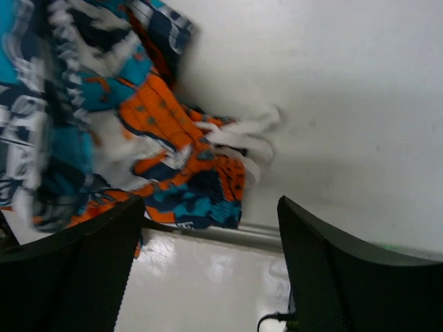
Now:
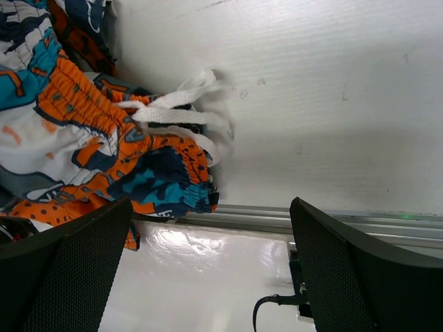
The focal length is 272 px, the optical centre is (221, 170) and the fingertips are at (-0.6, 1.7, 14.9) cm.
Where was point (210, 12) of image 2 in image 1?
[282, 56]
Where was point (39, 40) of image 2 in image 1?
[128, 53]
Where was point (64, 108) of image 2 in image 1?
[144, 119]
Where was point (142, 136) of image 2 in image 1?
[212, 156]
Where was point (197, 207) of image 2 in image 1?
[224, 223]
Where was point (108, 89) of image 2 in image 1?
[186, 108]
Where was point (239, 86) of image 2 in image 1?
[292, 123]
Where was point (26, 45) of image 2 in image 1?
[114, 55]
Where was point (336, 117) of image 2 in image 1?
[367, 163]
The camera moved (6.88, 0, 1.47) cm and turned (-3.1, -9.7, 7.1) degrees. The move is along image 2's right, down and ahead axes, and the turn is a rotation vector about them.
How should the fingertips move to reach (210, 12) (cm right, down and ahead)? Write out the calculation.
Match in image 1: (282, 56)
Lens distortion: small
Corrected for the turn = (282, 56) rotated by (3.1, 9.7, -7.1) degrees = (318, 22)
Disparity in x = 318 − 210 = 108 px
Pixels from centre = 318 − 221 = 97 px
Depth = (focal length × move right − pixels from centre × move ahead) / disparity = (272 × 6.88 − 97 × 1.47) / 108 = (1871.36 − 142.59) / 108 = 1728.77 / 108 = 16.0 cm
Right of the camera = (x − centre x) × depth / focal length = (210 − 221) × 16.0 / 272 = -0.6 cm
Down from the camera = (y − centre y) × depth / focal length = (12 − 170) × 16.0 / 272 = -9.3 cm
From the fingertips = (right, down, depth) − fingertips = (-0.6, -9.3, 16.0) − (-0.6, 1.7, 14.9) = (0.0, -11.0, 1.1) cm
Would the fingertips close on that exact spot? no
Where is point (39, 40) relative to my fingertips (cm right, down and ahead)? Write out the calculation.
Match in image 1: (128, 53)
Lens distortion: small
Corrected for the turn = (128, 53) rotated by (3.1, 9.7, -7.1) degrees = (161, 51)
Disparity in x = 161 − 39 = 122 px
Pixels from centre = 161 − 221 = -60 px
Depth = (focal length × move right − pixels from centre × move ahead) / disparity = (272 × 6.88 − (-60) × 1.47) / 122 = (1871.36 − (-88.2)) / 122 = 1959.56 / 122 = 16.1 cm
Right of the camera ≈ -10.9 cm
Down from the camera ≈ -7.8 cm
From the fingertips = (right, down, depth) − fingertips = (-10.9, -7.8, 16.1) − (-0.6, 1.7, 14.9) = (-10.3, -9.5, 1.2) cm
Would the fingertips close on that exact spot? no
